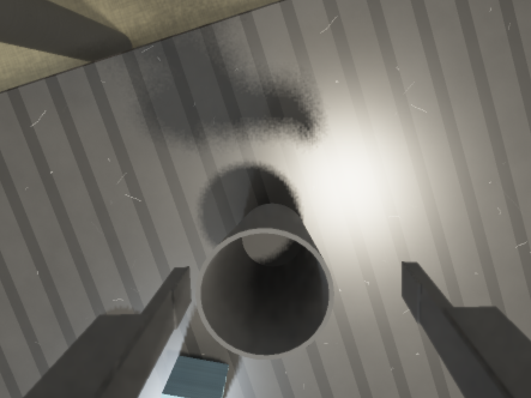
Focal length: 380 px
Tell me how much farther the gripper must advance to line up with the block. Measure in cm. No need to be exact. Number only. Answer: 14
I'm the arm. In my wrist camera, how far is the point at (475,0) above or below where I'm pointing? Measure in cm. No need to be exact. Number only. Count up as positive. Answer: +15
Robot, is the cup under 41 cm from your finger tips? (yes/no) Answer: Yes
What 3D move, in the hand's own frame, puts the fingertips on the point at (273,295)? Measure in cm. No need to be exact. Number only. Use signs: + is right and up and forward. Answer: -1, -8, +14
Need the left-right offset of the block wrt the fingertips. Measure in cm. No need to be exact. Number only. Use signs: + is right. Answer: -8
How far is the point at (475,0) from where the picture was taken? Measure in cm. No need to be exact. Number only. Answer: 31
